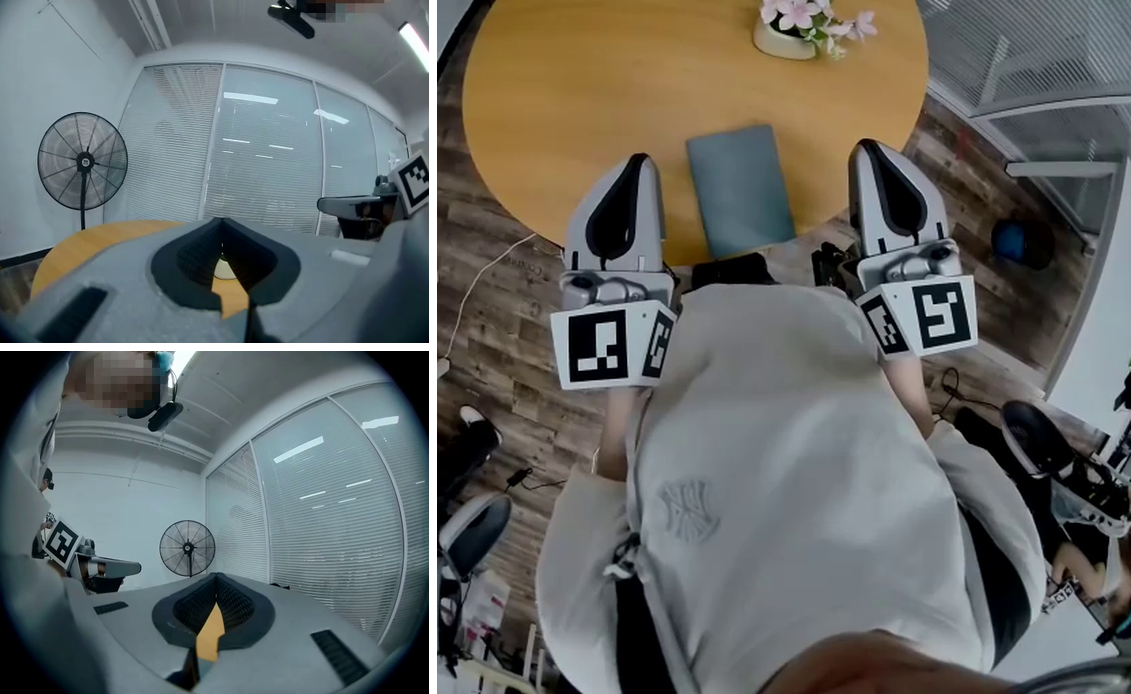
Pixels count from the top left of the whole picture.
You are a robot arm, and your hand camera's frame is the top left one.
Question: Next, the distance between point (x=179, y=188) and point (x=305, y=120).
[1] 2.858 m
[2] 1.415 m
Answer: [2]

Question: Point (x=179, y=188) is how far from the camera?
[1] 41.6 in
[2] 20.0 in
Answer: [1]

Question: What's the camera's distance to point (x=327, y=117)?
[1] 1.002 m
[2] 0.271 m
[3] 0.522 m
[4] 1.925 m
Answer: [1]

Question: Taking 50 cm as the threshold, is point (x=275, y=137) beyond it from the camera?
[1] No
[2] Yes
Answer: [2]

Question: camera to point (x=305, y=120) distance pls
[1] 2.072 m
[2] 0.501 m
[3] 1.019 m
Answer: [3]

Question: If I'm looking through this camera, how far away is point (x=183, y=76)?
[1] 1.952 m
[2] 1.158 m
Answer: [2]

